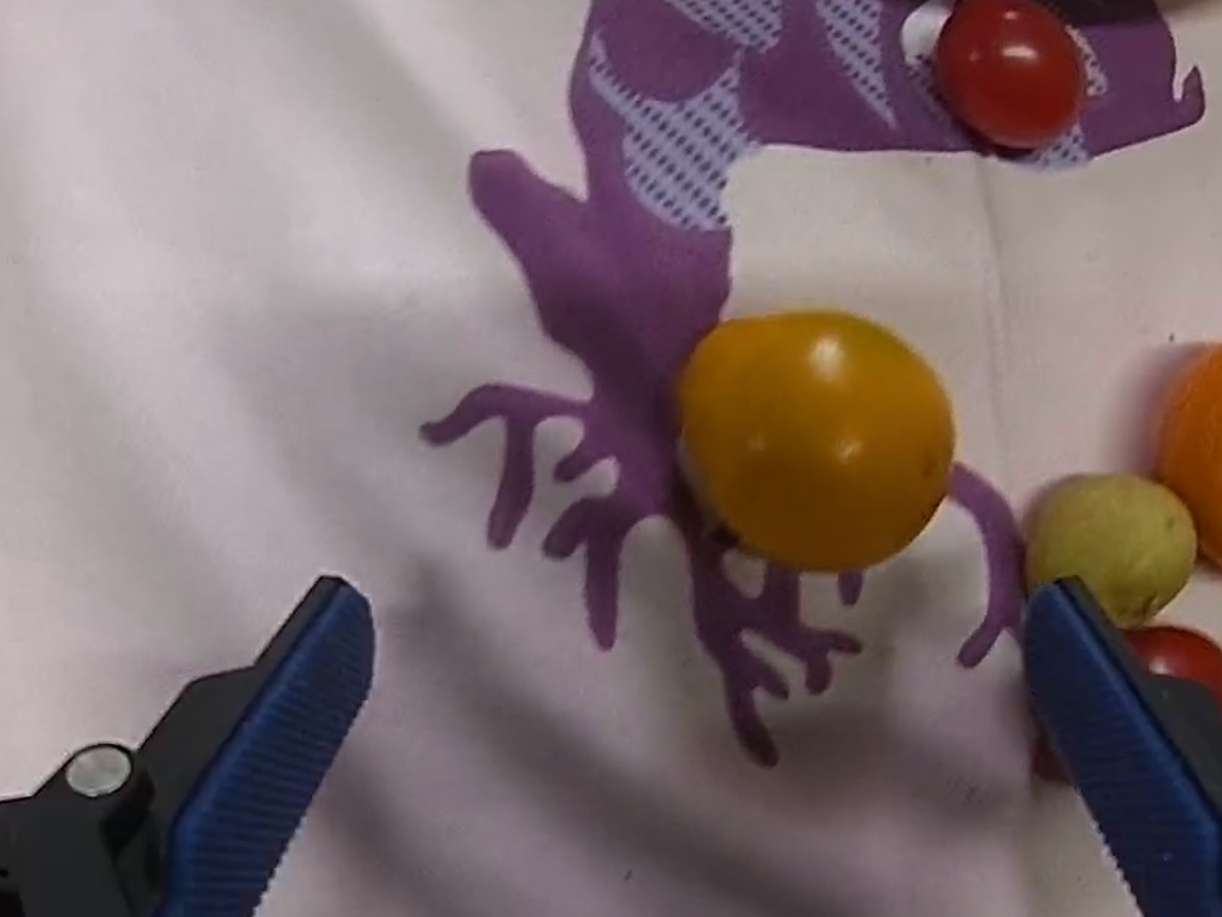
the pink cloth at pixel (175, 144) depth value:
15.8 cm
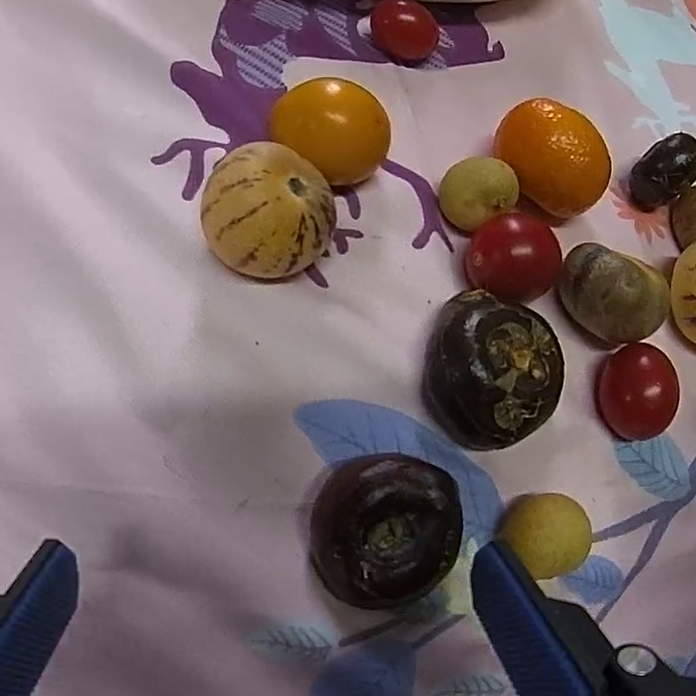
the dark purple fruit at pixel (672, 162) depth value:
16.9 cm
